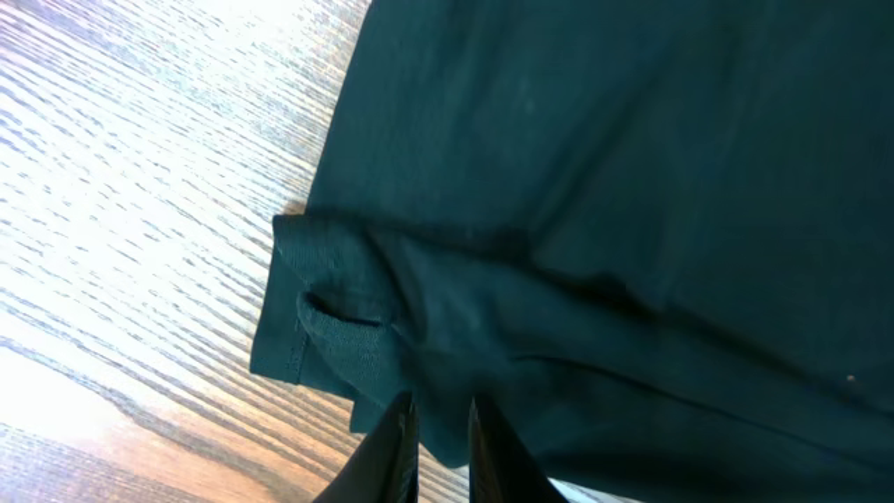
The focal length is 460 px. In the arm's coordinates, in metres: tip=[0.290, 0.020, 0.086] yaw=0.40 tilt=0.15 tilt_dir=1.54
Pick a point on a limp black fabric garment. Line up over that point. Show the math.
Limp black fabric garment: pixel (588, 245)
Spot straight below the gripper: (431, 263)
Offset right in the image ≈ 0.066 m
Offset up in the image ≈ 0.007 m
Image right, in the arm's axes = (cos(yaw), sin(yaw)) = (cos(0.40), sin(0.40)) = (0.921, 0.389)
Image up, in the arm's axes = (-sin(yaw), cos(yaw)) = (-0.389, 0.921)
Move = offset right * image right + offset up * image up = 0.066 * (0.921, 0.389) + 0.007 * (-0.389, 0.921) = (0.058, 0.032) m
Goal = tip + move = (0.290, 0.020) + (0.058, 0.032) = (0.348, 0.052) m
Length of the move = sqrt(0.058^2 + 0.032^2) = 0.066 m
Lined up to begin with (within 0.02 m)? 0.066 >= 0.02, so no
